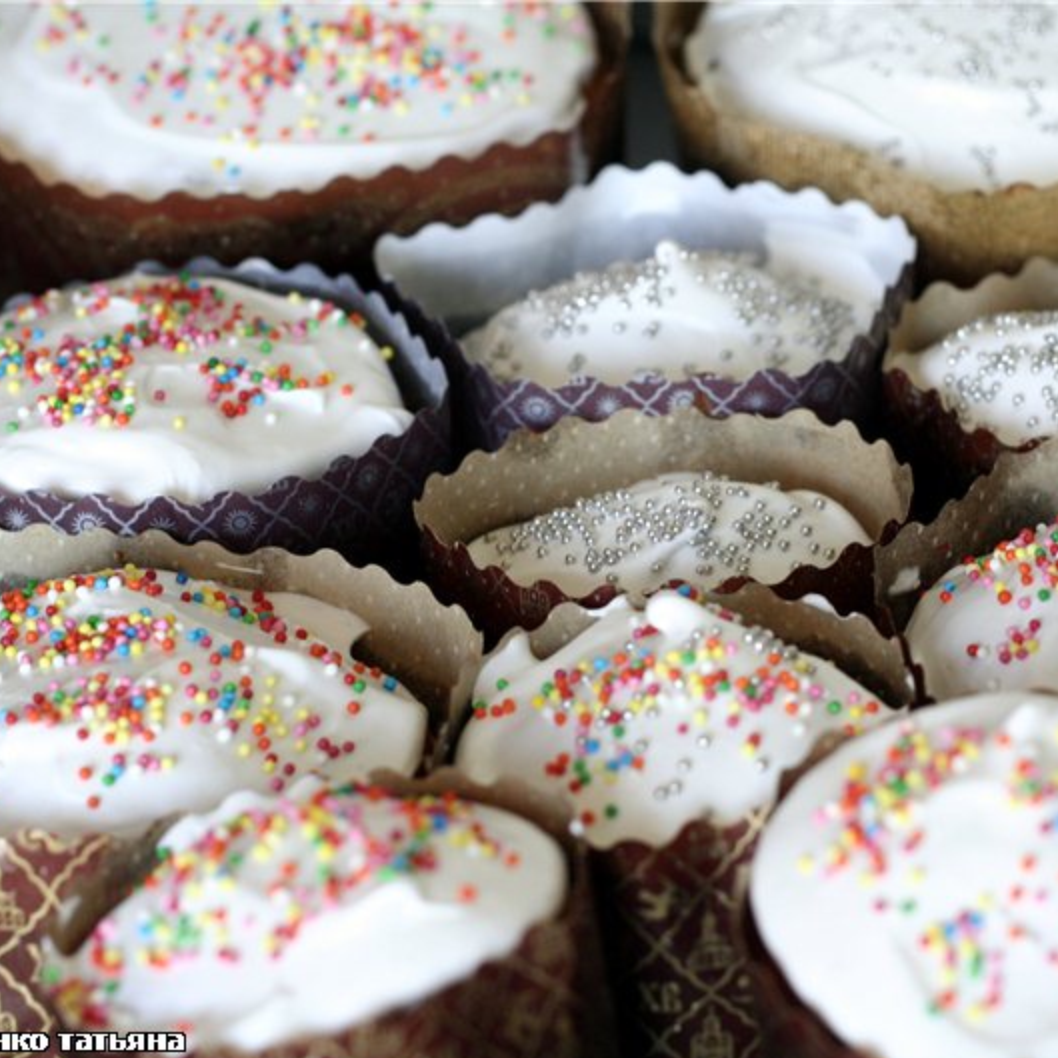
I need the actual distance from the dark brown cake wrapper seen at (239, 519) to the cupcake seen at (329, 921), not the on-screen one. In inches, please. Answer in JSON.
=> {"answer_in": 5.1}
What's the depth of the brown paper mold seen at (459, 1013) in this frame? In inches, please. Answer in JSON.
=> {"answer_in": 16.3}
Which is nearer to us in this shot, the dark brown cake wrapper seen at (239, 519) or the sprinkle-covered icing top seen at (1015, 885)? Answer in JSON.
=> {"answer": "sprinkle-covered icing top"}
